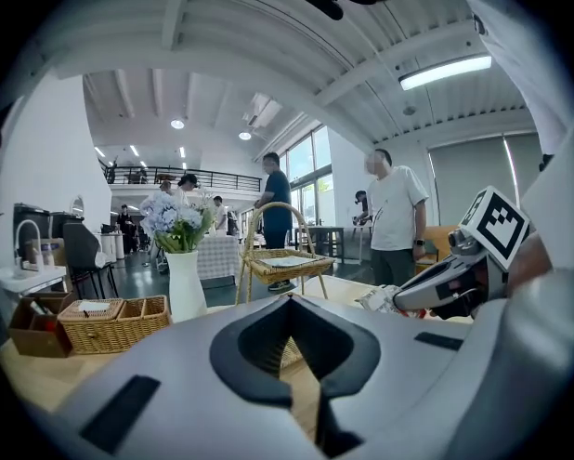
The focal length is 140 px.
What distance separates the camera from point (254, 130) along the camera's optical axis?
4.457 metres

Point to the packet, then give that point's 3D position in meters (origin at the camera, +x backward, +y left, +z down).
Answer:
(378,298), at (-0.157, -0.123, 0.093)

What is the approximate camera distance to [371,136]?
92.03 inches

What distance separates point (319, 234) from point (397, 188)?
1940 mm

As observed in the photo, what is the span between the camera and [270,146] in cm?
496.8

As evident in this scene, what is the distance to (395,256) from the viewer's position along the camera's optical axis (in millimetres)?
897

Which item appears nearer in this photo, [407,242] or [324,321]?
[324,321]

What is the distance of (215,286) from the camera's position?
1697 millimetres

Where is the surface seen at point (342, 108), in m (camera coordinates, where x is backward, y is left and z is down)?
(-1.714, -0.871, -1.935)

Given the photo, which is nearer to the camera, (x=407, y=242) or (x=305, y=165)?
(x=407, y=242)

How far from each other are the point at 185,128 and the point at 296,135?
3.922m

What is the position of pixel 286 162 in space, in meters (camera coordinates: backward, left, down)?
(-5.350, 0.022, -2.758)

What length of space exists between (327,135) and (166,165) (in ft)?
18.557

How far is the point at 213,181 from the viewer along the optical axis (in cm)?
491.6

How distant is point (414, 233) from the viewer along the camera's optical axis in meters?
0.806

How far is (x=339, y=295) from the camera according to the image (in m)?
0.539

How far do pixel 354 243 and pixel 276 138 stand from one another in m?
4.351

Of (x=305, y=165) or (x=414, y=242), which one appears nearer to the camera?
(x=414, y=242)
